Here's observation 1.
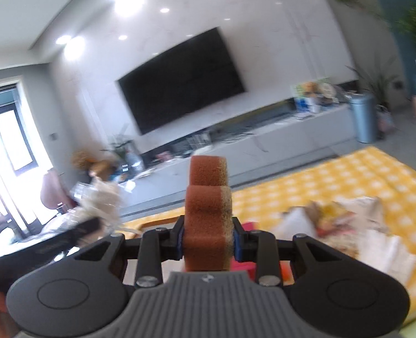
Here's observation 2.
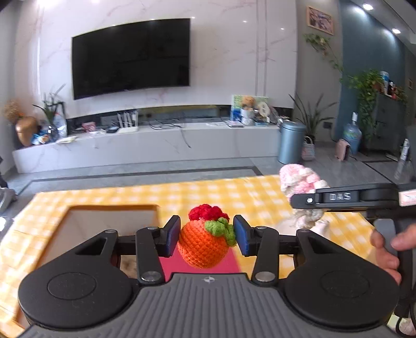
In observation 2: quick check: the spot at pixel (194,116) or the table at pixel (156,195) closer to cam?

Pretty sure it's the table at pixel (156,195).

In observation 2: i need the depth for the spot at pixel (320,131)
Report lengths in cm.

It's roughly 202 cm from the lens.

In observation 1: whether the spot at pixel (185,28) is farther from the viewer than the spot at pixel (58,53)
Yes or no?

No.

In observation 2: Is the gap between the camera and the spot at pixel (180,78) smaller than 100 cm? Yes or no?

No.

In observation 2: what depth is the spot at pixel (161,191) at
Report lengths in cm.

Roughly 57 cm.

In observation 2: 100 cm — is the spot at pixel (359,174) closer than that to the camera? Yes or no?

No.

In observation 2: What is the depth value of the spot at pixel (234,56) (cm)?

Close to 153 cm.

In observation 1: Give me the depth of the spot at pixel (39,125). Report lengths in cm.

I'd estimate 181 cm.

